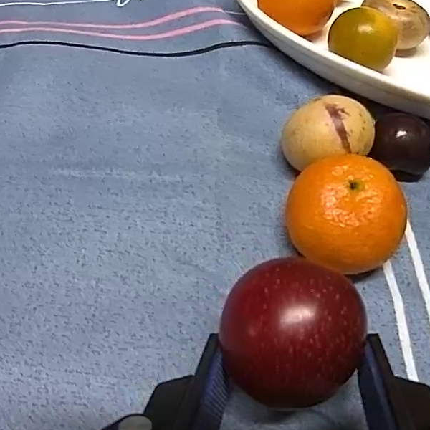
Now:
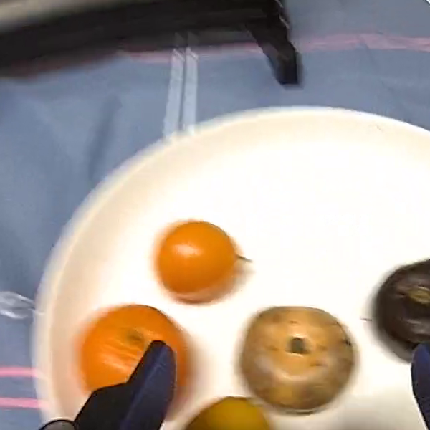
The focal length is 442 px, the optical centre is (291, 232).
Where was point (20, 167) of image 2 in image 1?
out of view
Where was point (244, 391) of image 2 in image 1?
hidden
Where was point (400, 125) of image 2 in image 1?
out of view
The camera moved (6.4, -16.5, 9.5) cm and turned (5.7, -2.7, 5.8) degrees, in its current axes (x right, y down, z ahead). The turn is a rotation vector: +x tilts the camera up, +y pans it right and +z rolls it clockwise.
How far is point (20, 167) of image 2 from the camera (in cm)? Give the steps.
Match in image 1: out of view, so can't triangulate
Depth ≈ 26.0 cm
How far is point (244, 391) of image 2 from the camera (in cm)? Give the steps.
Match in image 1: hidden, so can't triangulate
Depth ≈ 17.4 cm
